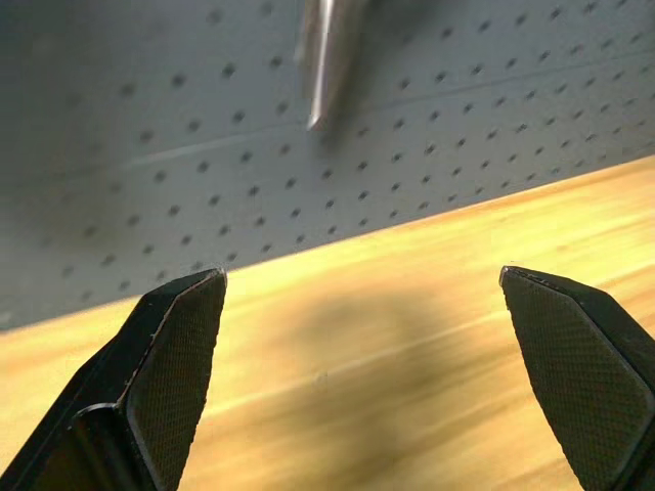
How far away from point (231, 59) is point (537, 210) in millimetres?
266

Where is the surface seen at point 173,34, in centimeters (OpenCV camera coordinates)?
(-6.8, -9.6, 17.9)

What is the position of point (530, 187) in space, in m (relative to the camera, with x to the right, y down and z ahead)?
(0.168, -0.049, 0.327)

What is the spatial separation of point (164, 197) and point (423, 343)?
178 millimetres

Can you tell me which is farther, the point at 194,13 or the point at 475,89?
the point at 475,89

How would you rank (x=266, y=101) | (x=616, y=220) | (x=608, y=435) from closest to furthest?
(x=608, y=435), (x=266, y=101), (x=616, y=220)

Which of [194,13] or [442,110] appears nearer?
[194,13]

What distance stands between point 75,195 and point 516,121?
0.925ft

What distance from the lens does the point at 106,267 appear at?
0.257 meters

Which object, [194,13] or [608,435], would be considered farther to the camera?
[194,13]

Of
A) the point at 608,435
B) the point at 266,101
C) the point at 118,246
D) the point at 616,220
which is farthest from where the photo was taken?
the point at 616,220

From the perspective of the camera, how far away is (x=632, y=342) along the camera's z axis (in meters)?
0.065

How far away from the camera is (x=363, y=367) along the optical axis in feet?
0.784

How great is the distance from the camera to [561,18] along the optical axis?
236 mm

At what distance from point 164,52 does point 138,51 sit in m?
0.011

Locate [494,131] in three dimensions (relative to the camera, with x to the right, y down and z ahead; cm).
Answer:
(11.7, -8.1, 27.7)

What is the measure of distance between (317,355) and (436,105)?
0.171m

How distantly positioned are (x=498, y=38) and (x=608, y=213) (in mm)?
183

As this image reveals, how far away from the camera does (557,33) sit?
242 mm

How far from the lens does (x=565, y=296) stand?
0.078m

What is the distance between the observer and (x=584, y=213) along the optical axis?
32.4 centimetres

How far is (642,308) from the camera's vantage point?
25.3 centimetres

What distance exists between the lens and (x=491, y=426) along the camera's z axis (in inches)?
8.38
